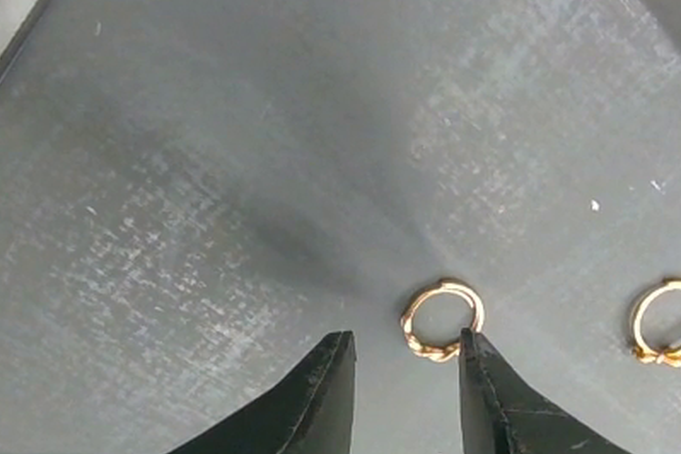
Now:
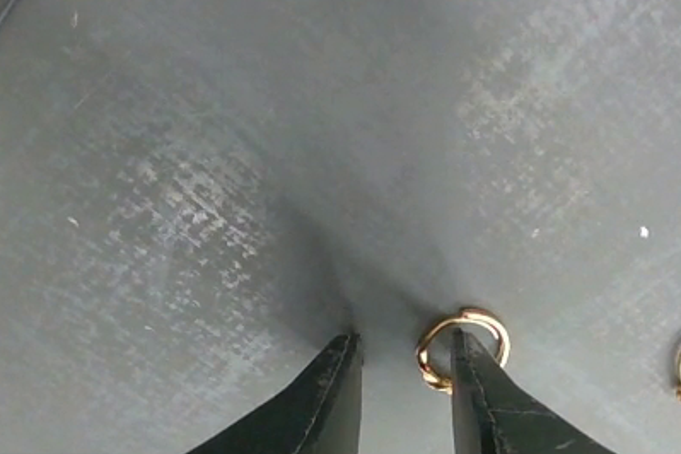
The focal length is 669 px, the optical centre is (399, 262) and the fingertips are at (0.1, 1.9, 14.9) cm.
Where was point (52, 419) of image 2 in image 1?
[66, 400]
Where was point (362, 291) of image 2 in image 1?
[351, 267]
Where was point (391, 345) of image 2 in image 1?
[378, 317]
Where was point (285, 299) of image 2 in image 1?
[282, 277]
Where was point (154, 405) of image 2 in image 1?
[162, 383]
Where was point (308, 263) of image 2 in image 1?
[302, 243]
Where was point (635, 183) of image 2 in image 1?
[585, 162]
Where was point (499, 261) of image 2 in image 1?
[471, 236]
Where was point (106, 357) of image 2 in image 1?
[118, 338]
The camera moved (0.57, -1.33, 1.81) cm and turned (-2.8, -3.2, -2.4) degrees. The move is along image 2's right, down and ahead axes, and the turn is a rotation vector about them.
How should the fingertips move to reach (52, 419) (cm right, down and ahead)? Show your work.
Match in image 1: (66, 400)
Lens distortion: small
Corrected for the turn = (66, 400) rotated by (2.8, 3.2, 2.4) degrees = (109, 350)
Shift in y = 350 - 419 = -69 px
Pixels from centre = 350 - 262 = 88 px
Depth = (focal length × move down - pixels from centre × move ahead) / shift = (669 × (-1.33) - 88 × 1.81) / (-69) = (-889.77 - 159.28) / (-69) = -1049.05 / (-69) = 15.2 cm
Right of the camera = (x - centre x) × depth / focal length = (52 - 399) × 15.2 / 669 = -7.9 cm
Down from the camera = (y - centre y) × depth / focal length = (419 - 262) × 15.2 / 669 = 3.6 cm
From the fingertips = (right, down, depth) - fingertips = (-7.9, 3.6, 15.2) - (0.1, 1.9, 14.9) = (-8.0, 1.7, 0.3) cm
Would closing now pinch that exact spot? no
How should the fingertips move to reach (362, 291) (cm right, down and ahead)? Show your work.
Match in image 1: (351, 267)
Lens distortion: small
Corrected for the turn = (351, 267) rotated by (2.8, 3.2, 2.4) degrees = (389, 233)
Shift in y = 233 - 291 = -58 px
Pixels from centre = 233 - 262 = -29 px
Depth = (focal length × move down - pixels from centre × move ahead) / shift = (669 × (-1.33) - (-29) × 1.81) / (-58) = (-889.77 - (-52.49)) / (-58) = -837.28 / (-58) = 14.4 cm
Right of the camera = (x - centre x) × depth / focal length = (362 - 399) × 14.4 / 669 = -0.8 cm
Down from the camera = (y - centre y) × depth / focal length = (291 - 262) × 14.4 / 669 = 0.6 cm
From the fingertips = (right, down, depth) - fingertips = (-0.8, 0.6, 14.4) - (0.1, 1.9, 14.9) = (-0.9, -1.3, -0.5) cm
Would closing now pinch that exact spot? maybe
